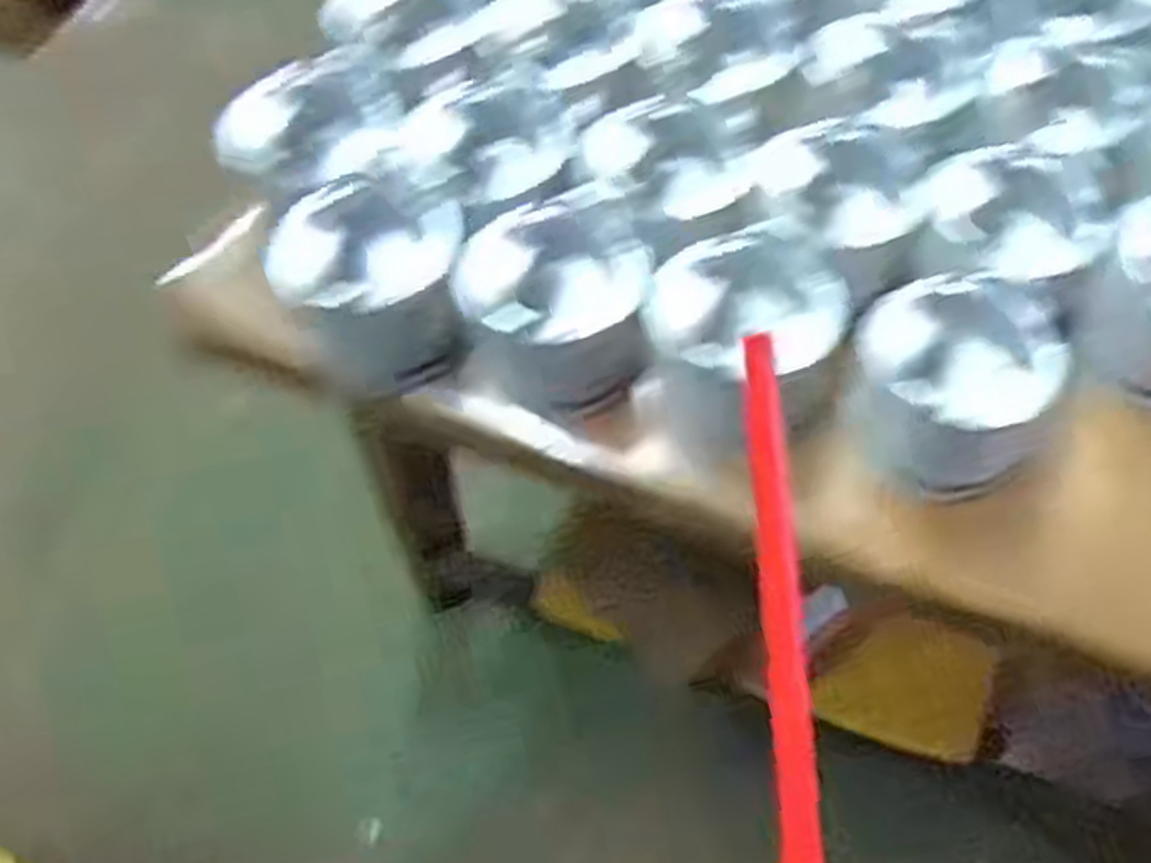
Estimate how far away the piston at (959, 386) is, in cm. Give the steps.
Edge pixels: (849, 382), (1069, 382)
True span ≈ 11.5 cm
Apparent span = 1069 − 849 = 220 px
Focal length ≈ 1090 px
Depth = focal length × true span / apparent span = 1090 × 11.5 / 220 = 57.0 cm
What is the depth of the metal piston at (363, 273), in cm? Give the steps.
Edge pixels: (360, 175), (360, 395)
True span ≈ 12.3 cm
Apparent span = 395 − 175 = 220 px
Depth = focal length × true span / apparent span = 1090 × 12.3 / 220 = 60.9 cm
